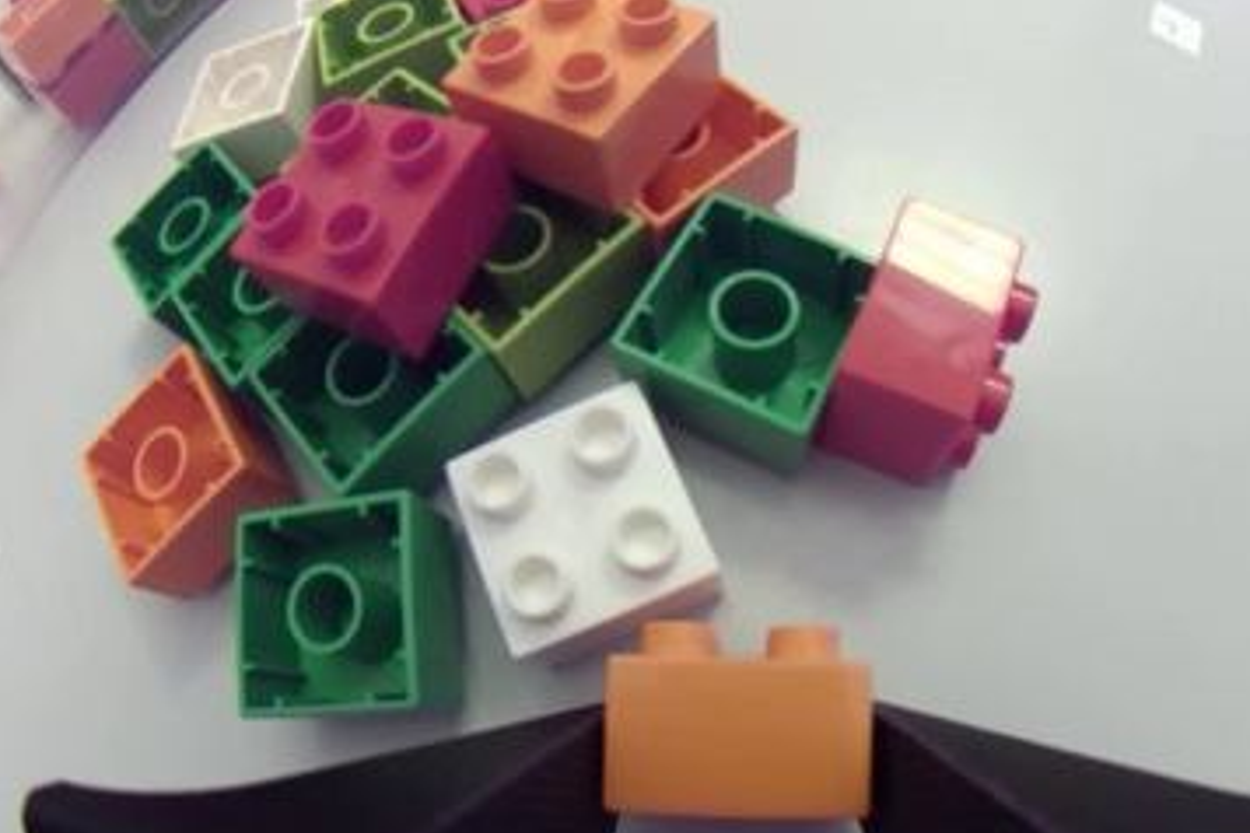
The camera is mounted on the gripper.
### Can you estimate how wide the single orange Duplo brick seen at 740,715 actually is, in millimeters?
~19 mm.

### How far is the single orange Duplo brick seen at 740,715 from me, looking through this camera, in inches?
~3.6 in.

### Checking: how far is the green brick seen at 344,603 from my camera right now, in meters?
~0.115 m.

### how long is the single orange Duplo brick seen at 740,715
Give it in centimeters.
~3.2 cm.

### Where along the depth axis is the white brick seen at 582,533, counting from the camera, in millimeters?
~109 mm.

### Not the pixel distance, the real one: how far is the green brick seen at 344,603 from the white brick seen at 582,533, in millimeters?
~43 mm.

